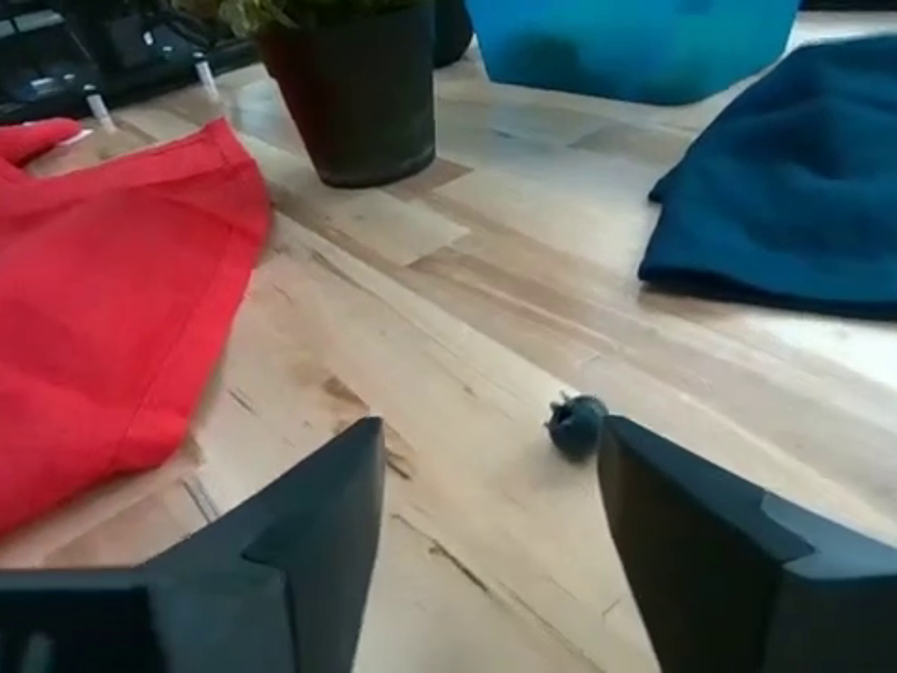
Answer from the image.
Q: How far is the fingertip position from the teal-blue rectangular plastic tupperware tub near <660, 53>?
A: 286mm
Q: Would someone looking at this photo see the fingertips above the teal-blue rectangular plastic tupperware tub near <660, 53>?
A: no
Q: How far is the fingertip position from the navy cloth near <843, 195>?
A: 177mm
